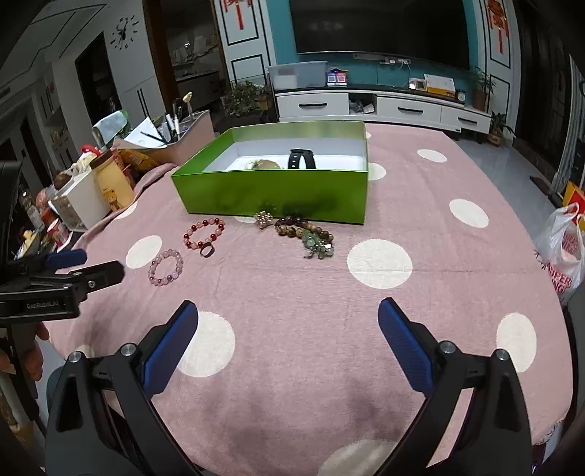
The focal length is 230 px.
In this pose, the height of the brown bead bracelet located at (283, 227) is 2 cm.
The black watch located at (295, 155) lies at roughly 30 cm from the camera.
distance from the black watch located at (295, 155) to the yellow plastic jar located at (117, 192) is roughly 40 cm
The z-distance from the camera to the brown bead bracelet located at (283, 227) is 28 cm.
